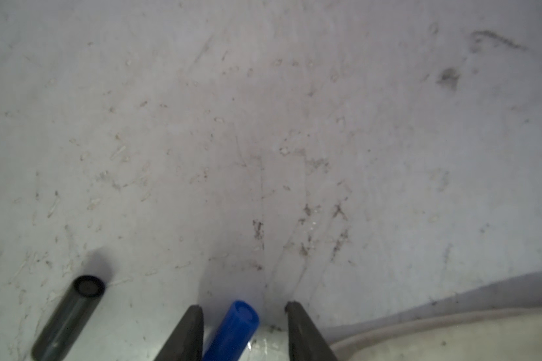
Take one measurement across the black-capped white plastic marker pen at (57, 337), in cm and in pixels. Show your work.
Actual size ≈ 1.3 cm
Edge pixels: (43, 328), (71, 346)
Size in the image = √((71 - 43)² + (346 - 328)²) = 33 px
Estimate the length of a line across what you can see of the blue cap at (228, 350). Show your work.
Actual size ≈ 1.2 cm
Edge pixels: (212, 341), (239, 357)
Size in the image = √((239 - 212)² + (357 - 341)²) = 31 px
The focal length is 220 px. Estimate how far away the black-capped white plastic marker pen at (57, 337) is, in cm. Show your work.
Distance = focal length · actual size / size in the image = 220 · 1.3 / 33 = 8.7 cm
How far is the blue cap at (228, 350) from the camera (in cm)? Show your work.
Distance = focal length · actual size / size in the image = 220 · 1.2 / 31 = 8.5 cm
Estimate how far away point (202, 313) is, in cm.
9.2
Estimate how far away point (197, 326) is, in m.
0.086
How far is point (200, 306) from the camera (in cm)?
9.3
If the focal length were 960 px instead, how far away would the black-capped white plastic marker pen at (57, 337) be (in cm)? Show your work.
Distance = focal length · actual size / size in the image = 960 · 1.3 / 33 = 37.8 cm
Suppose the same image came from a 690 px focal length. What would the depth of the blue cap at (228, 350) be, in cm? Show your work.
Distance = focal length · actual size / size in the image = 690 · 1.2 / 31 = 26.7 cm
